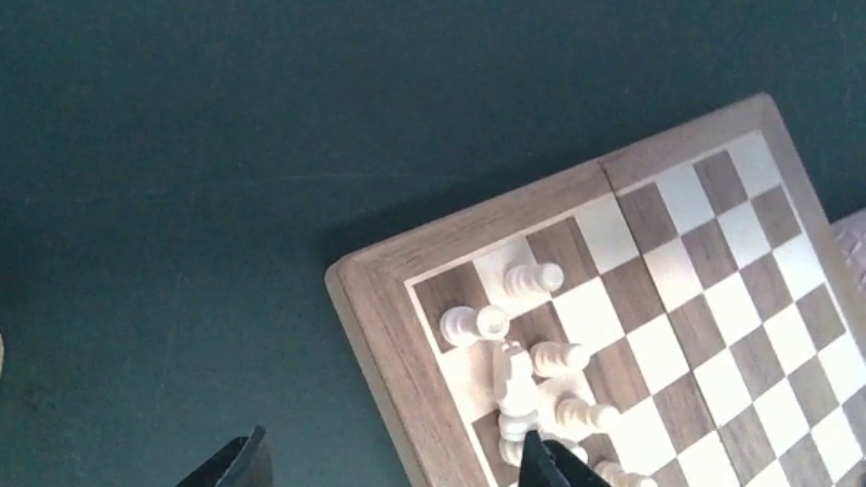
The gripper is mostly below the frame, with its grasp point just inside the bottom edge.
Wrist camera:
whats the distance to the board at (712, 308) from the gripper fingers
25.4 cm from the fingertips.
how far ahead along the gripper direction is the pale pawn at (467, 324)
12.2 cm or so.
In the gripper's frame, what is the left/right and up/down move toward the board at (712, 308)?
To line the gripper up with the board at (712, 308) in its own frame, it should move 15.8 cm to the right and 7.3 cm down.
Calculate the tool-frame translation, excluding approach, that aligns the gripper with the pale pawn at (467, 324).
The sideways and vertical offset from the gripper's axis to the pale pawn at (467, 324) is 2.6 cm to the right and 4.6 cm down.
